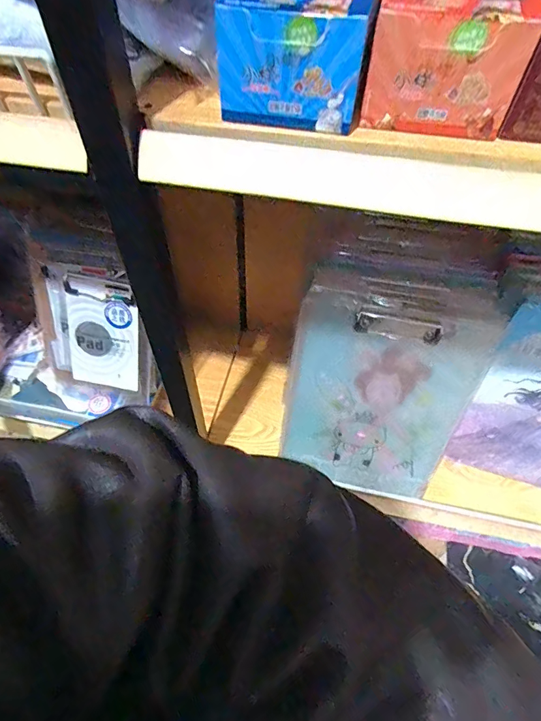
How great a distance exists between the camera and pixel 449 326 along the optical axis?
467 mm

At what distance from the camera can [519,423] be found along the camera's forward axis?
57.1 cm

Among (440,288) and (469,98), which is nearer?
(469,98)

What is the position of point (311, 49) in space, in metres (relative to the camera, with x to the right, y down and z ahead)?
(0.021, -0.161, 0.227)

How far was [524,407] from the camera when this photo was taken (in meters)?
0.551

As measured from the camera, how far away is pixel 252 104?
0.255 meters

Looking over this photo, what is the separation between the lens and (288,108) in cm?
25.2

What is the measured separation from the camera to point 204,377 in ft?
2.483

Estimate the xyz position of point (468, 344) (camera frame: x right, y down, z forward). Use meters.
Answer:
(0.226, -0.016, 0.485)

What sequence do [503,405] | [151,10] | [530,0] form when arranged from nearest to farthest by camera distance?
[530,0] < [151,10] < [503,405]

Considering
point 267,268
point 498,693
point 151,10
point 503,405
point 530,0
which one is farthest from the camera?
point 267,268

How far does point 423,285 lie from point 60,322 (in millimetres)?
481

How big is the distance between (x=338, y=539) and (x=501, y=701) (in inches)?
3.76

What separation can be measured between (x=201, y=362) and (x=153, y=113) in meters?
0.532

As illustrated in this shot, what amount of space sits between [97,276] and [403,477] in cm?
51.0

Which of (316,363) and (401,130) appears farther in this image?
(316,363)

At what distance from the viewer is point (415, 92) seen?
24.4 centimetres

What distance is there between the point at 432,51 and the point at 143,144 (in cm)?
17.2

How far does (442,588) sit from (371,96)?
272 millimetres

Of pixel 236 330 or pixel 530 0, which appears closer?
pixel 530 0

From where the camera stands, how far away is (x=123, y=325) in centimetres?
56.1

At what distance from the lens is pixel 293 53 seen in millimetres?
230

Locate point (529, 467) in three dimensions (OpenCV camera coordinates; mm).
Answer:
(384, 162, 618)
